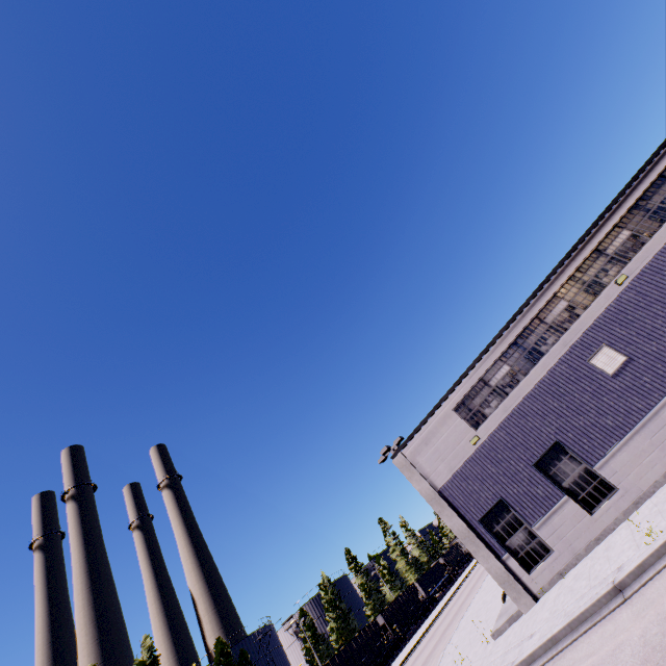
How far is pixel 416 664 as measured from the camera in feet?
85.2

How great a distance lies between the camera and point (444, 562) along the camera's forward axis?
213 ft

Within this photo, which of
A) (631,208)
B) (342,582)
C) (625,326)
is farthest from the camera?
(342,582)

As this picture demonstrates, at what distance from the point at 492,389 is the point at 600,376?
13.9 feet

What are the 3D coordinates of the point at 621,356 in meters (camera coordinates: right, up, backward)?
(11.88, -0.96, -13.70)

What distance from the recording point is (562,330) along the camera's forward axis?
49.9 ft

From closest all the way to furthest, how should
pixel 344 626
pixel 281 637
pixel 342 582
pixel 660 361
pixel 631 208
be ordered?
pixel 660 361
pixel 631 208
pixel 344 626
pixel 281 637
pixel 342 582

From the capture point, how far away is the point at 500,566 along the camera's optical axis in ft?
46.2

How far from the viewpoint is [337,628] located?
5344cm

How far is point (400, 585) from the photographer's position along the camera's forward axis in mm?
69688

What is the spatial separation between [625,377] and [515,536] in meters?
8.07

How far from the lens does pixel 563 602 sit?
11023 mm

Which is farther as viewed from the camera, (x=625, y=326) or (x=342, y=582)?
(x=342, y=582)

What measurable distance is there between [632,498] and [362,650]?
40.4 metres

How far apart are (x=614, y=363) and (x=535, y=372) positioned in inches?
112

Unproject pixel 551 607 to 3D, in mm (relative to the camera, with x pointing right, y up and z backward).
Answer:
(7570, -9521, -11562)

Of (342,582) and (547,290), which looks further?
(342,582)

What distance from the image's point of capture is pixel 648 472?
1244 centimetres

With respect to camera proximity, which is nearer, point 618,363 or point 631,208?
point 618,363

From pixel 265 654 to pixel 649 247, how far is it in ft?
208

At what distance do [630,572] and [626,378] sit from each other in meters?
7.53

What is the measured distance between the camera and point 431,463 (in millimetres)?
16812

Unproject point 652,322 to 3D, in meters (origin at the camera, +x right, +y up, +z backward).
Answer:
(12.91, 0.44, -13.44)
